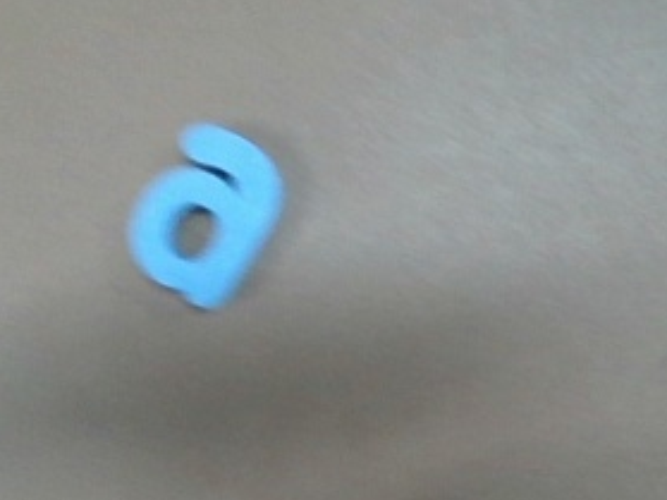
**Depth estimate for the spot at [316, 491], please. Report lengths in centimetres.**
18.6 cm

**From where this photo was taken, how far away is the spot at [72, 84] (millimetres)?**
191 mm

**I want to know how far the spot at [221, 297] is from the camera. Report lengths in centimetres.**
18.2 cm

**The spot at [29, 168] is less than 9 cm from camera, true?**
no

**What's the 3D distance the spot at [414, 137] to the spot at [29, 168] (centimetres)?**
7.8 cm

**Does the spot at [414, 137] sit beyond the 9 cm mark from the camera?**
yes

